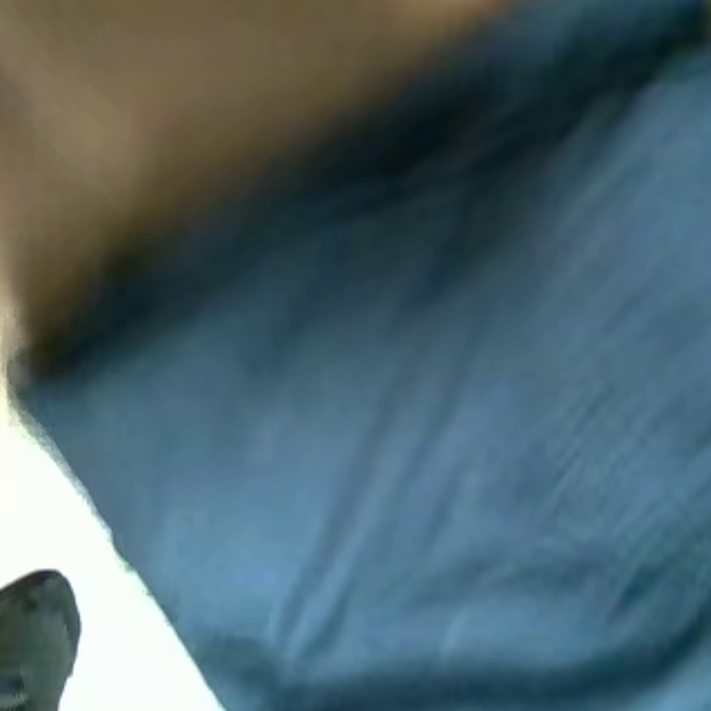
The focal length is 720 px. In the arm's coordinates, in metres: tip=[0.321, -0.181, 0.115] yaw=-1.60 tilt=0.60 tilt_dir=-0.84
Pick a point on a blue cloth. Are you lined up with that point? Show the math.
Blue cloth: pixel (463, 412)
Where the gripper would land, going straight down: (223, 442)
Gap right in the picture ≈ 0.076 m
Gap up in the picture ≈ 0.005 m
Picture right, in the arm's axes = (cos(yaw), sin(yaw)) = (cos(-1.60), sin(-1.60)) = (-0.029, -1.000)
Picture up, in the arm's axes = (-sin(yaw), cos(yaw)) = (1.000, -0.029)
Move = gap right * picture right + gap up * picture up = 0.076 * (-0.029, -1.000) + 0.005 * (1.000, -0.029) = (0.003, -0.076) m
Goal = tip + move = (0.321, -0.181) + (0.003, -0.076) = (0.324, -0.257) m
Length of the move = sqrt(0.003^2 + (-0.076)^2) = 0.076 m
Lined up (within 0.02 m)? 0.076 >= 0.02, so no
